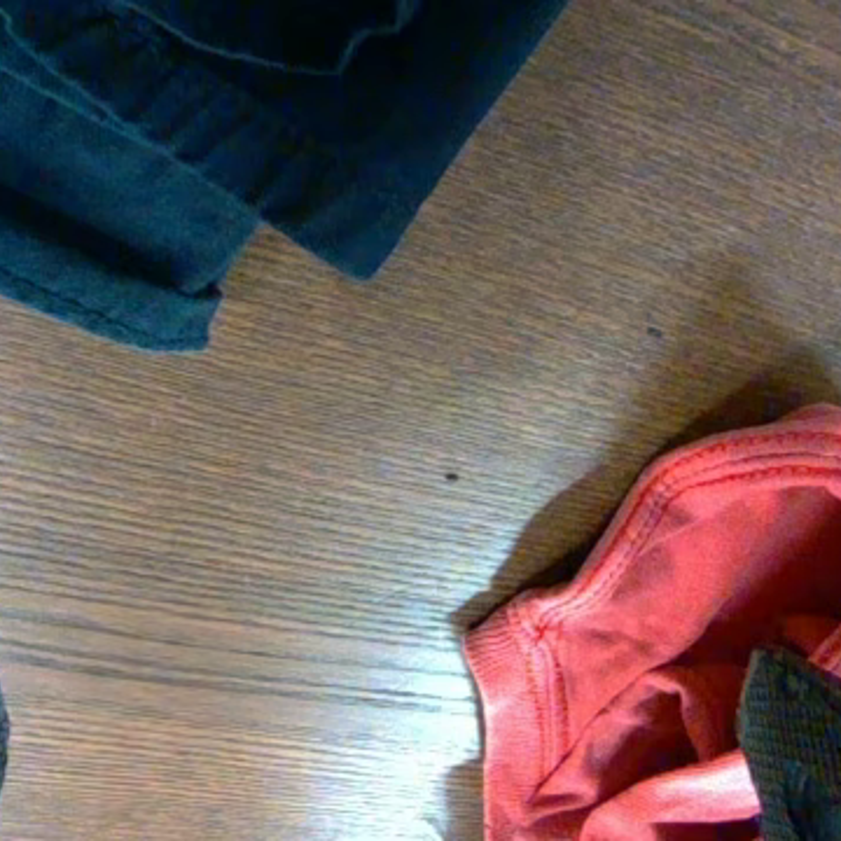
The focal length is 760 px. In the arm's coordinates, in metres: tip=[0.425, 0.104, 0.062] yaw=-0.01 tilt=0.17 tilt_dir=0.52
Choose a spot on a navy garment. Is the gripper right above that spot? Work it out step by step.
Navy garment: at (52, 148)
Spot straight below the gripper: (326, 461)
Offset right in the image: about -0.038 m
Offset up in the image: about 0.063 m
Image right, in the arm's axes = (cos(yaw), sin(yaw)) = (cos(-0.01), sin(-0.01)) = (1.000, -0.010)
Image up, in the arm's axes = (-sin(yaw), cos(yaw)) = (0.010, 1.000)
Move = offset right * image right + offset up * image up = -0.038 * (1.000, -0.010) + 0.063 * (0.010, 1.000) = (-0.037, 0.063) m
New position = tip + move = (0.425, 0.104) + (-0.037, 0.063) = (0.388, 0.167) m
Length of the move = sqrt((-0.037)^2 + 0.063^2) = 0.073 m
Lined up (within 0.02 m)? 0.073 >= 0.02, so no
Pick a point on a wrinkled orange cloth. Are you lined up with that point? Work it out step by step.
Wrinkled orange cloth: at (800, 536)
Spot straight below the gripper: (326, 461)
Offset right in the image: about 0.107 m
Offset up in the image: about -0.021 m
Image right, in the arm's axes = (cos(yaw), sin(yaw)) = (cos(-0.01), sin(-0.01)) = (1.000, -0.010)
Image up, in the arm's axes = (-sin(yaw), cos(yaw)) = (0.010, 1.000)
Move = offset right * image right + offset up * image up = 0.107 * (1.000, -0.010) + (-0.021) * (0.010, 1.000) = (0.107, -0.022) m
New position = tip + move = (0.425, 0.104) + (0.107, -0.022) = (0.532, 0.082) m
Length of the move = sqrt(0.107^2 + (-0.022)^2) = 0.109 m
Lined up (within 0.02 m)? 0.109 >= 0.02, so no
